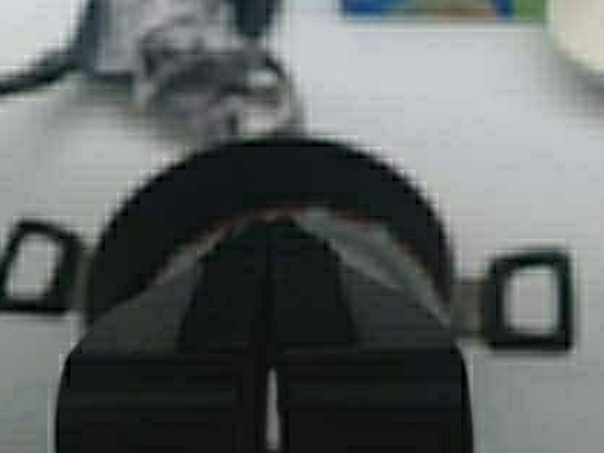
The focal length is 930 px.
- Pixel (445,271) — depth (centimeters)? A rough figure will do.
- 59 cm
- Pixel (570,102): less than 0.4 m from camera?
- No
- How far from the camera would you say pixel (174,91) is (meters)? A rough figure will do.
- 0.79 m
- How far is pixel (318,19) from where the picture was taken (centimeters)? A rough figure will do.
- 87 cm
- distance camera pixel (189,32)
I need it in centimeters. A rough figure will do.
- 78 cm
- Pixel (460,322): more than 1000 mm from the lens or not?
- No
